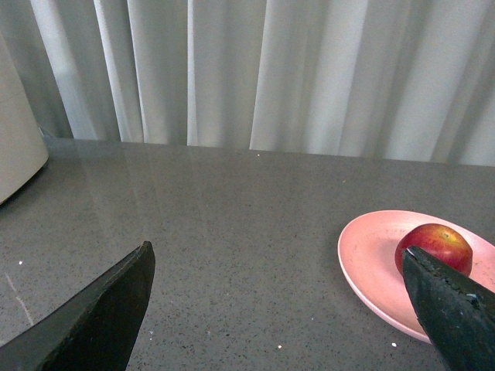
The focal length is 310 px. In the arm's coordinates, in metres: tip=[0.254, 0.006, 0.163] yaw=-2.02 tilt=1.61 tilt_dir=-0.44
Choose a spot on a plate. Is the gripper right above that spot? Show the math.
Plate: pixel (368, 239)
Where the gripper would land: below the image
Error right in the image: about 0.179 m
Error up in the image: about 0.295 m
Image right, in the arm's axes = (cos(yaw), sin(yaw)) = (cos(-2.02), sin(-2.02)) = (-0.434, -0.901)
Image up, in the arm's axes = (-sin(yaw), cos(yaw)) = (0.901, -0.434)
Move = error right * image right + error up * image up = 0.179 * (-0.434, -0.901) + 0.295 * (0.901, -0.434) = (0.188, -0.289) m
New position = tip + move = (0.254, 0.006) + (0.188, -0.289) = (0.442, -0.283) m
Length of the move = sqrt(0.188^2 + (-0.289)^2) = 0.345 m
Lined up (within 0.02 m)? 0.345 >= 0.02, so no
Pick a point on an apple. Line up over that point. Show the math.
Apple: pixel (438, 239)
Where the gripper would land: below the image
Error right in the image: about 0.222 m
Error up in the image: about 0.214 m
Image right, in the arm's axes = (cos(yaw), sin(yaw)) = (cos(-2.02), sin(-2.02)) = (-0.434, -0.901)
Image up, in the arm's axes = (-sin(yaw), cos(yaw)) = (0.901, -0.434)
Move = error right * image right + error up * image up = 0.222 * (-0.434, -0.901) + 0.214 * (0.901, -0.434) = (0.096, -0.293) m
New position = tip + move = (0.254, 0.006) + (0.096, -0.293) = (0.350, -0.287) m
Length of the move = sqrt(0.096^2 + (-0.293)^2) = 0.308 m
Already lined up (within 0.02 m)? 0.308 >= 0.02, so no
